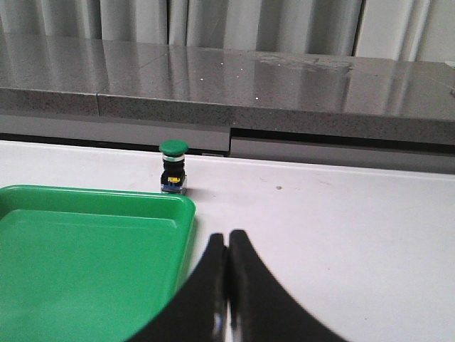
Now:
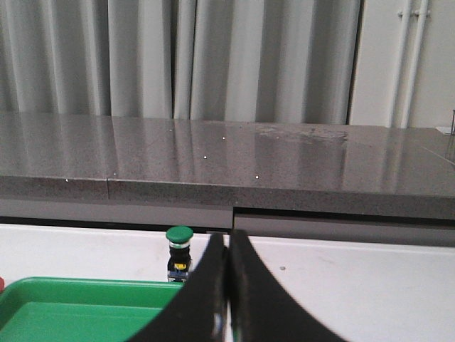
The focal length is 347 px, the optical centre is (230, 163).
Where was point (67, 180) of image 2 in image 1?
[55, 94]
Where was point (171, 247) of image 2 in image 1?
[165, 160]
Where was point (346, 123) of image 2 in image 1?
[352, 55]
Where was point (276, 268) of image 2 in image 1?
[271, 187]
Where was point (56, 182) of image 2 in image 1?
[43, 96]
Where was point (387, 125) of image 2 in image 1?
[395, 58]
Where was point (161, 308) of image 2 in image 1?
[153, 218]
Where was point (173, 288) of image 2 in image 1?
[167, 199]
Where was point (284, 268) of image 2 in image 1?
[280, 188]
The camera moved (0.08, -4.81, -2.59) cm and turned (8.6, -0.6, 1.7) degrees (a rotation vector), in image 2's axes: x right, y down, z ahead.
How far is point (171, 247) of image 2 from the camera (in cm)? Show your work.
Match in image 1: (165, 160)
Lens distortion: small
With the camera's turn undone = (165, 160) rotated by (-8.6, 0.6, -1.7) degrees = (169, 214)
Shift in y = 214 - 247 = -33 px
Pixels from centre = 214 - 163 = 51 px
Depth = (focal length * move down - pixels from centre * move ahead) / shift = (347 * (-4.81) - 51 * (-2.59)) / (-33) = (-1669.07 - (-132.09)) / (-33) = -1536.98 / (-33) = 46.6 cm
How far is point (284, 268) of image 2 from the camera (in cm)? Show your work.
Match in image 1: (280, 188)
Lens distortion: small
With the camera's turn undone = (280, 188) rotated by (-8.6, 0.6, -1.7) degrees = (286, 240)
Shift in y = 240 - 268 = -28 px
Pixels from centre = 240 - 163 = 77 px
Depth = (focal length * move down - pixels from centre * move ahead) / shift = (347 * (-4.81) - 77 * (-2.59)) / (-28) = (-1669.07 - (-199.43)) / (-28) = -1469.64 / (-28) = 52.5 cm
